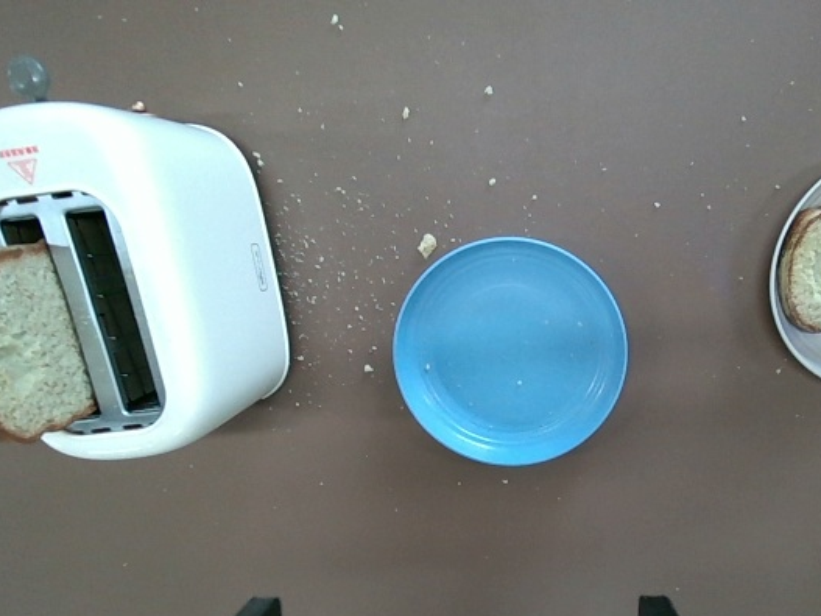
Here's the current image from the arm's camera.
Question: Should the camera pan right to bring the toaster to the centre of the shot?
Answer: no

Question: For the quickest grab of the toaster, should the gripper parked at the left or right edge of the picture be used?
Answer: left

